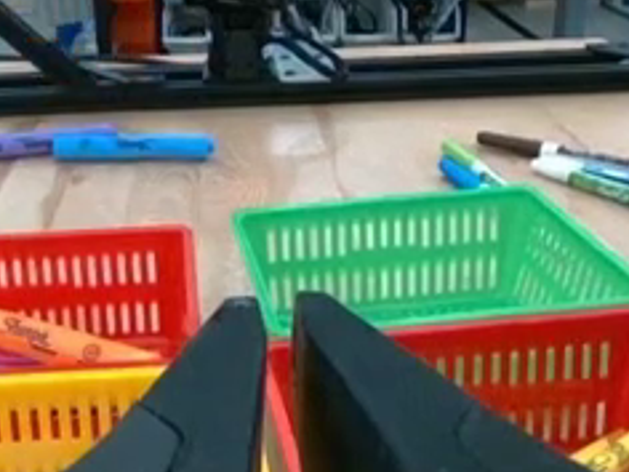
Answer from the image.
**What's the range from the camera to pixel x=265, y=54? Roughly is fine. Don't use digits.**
seven hundred sixty-nine millimetres

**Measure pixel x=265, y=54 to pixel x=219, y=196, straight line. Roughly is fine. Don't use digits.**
two hundred twenty-seven millimetres

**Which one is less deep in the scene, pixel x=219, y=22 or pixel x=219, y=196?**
pixel x=219, y=196

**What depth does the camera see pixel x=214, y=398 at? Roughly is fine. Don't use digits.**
seventy-six millimetres

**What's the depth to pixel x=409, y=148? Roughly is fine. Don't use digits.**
six hundred sixty-four millimetres

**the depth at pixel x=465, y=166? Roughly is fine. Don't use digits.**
six hundred three millimetres

